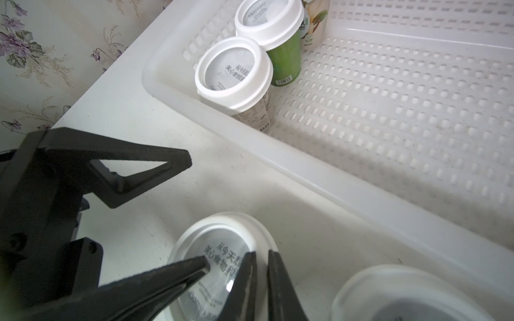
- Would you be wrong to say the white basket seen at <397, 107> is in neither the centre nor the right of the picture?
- Yes
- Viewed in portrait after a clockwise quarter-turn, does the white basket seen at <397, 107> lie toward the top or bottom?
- Bottom
